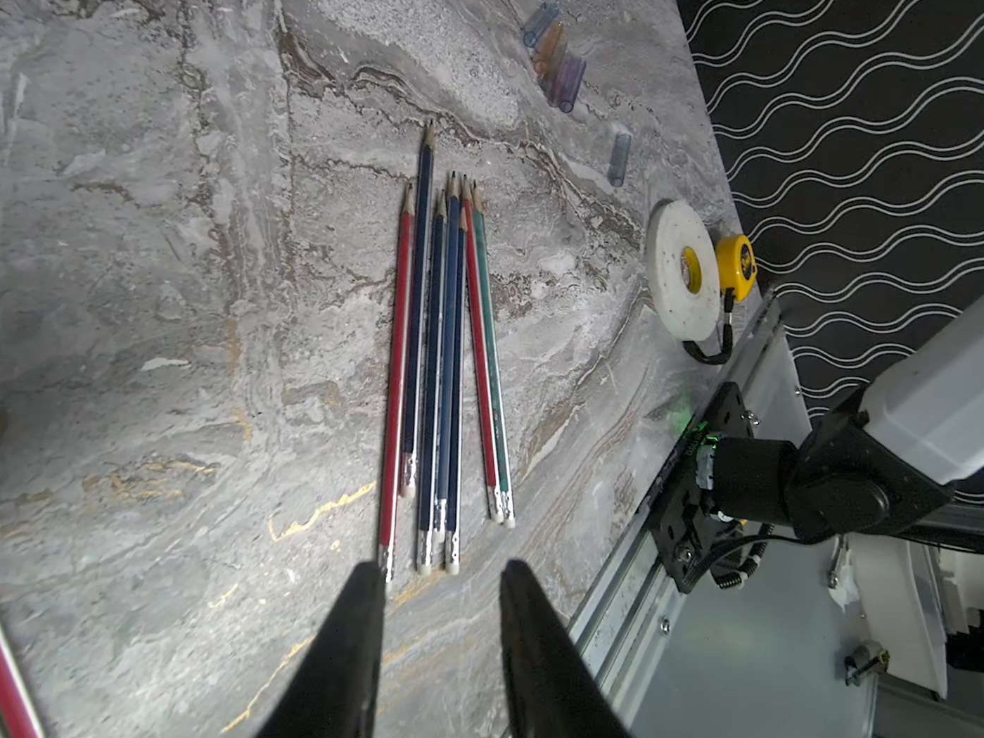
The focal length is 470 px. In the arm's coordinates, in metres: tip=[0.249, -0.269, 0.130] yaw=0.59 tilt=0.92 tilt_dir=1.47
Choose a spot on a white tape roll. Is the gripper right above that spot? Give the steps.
White tape roll: at (684, 276)
Spot straight below the gripper: (252, 510)
Gap right in the image ≈ 0.373 m
Gap up in the image ≈ 0.155 m
Image right, in the arm's axes = (cos(yaw), sin(yaw)) = (cos(0.59), sin(0.59)) = (0.831, 0.556)
Image up, in the arm's axes = (-sin(yaw), cos(yaw)) = (-0.556, 0.831)
Move = gap right × image right + gap up × image up = 0.373 × (0.831, 0.556) + 0.155 × (-0.556, 0.831) = (0.224, 0.336) m
Goal = tip + move = (0.249, -0.269) + (0.224, 0.336) = (0.473, 0.067) m
Distance to move = √(0.224² + 0.336²) = 0.404 m
Lined up (within 0.02 m)? 0.404 ≥ 0.02, so no
